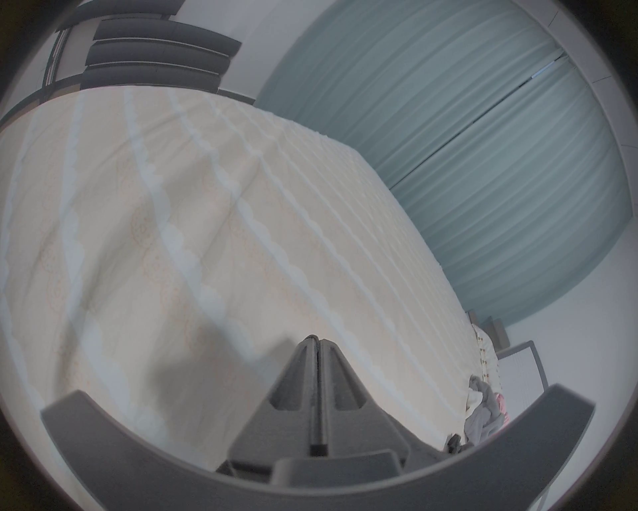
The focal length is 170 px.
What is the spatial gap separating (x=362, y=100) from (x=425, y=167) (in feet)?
2.354

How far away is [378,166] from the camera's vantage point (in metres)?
1.194

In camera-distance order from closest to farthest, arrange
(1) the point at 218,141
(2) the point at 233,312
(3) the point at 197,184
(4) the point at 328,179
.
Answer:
1. (2) the point at 233,312
2. (3) the point at 197,184
3. (1) the point at 218,141
4. (4) the point at 328,179

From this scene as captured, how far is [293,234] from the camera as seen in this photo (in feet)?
0.639

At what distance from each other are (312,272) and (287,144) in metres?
0.296

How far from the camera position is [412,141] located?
3.326 ft

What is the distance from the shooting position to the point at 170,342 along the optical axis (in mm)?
75

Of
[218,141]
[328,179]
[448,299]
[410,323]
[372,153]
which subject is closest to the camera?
[218,141]

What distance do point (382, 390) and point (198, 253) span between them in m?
0.229

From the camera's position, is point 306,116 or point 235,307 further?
point 306,116

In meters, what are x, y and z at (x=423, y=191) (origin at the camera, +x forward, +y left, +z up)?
(1.102, -0.766, 0.467)

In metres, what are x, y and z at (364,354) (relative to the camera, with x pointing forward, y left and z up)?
(0.171, -0.051, -0.108)

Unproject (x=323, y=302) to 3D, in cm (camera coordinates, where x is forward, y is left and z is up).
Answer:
(17.2, -0.6, -4.8)

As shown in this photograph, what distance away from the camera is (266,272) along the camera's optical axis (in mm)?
147

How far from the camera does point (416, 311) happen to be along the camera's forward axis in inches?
12.99

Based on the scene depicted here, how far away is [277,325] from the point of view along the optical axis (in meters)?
0.128

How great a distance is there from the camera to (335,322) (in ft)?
0.555

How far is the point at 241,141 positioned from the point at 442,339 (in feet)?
2.023

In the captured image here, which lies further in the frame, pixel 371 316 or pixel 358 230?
pixel 358 230

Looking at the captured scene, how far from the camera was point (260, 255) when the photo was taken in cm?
15.1

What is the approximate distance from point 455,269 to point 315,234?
1.460 m

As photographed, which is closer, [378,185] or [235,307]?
[235,307]

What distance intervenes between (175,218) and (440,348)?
0.526 metres
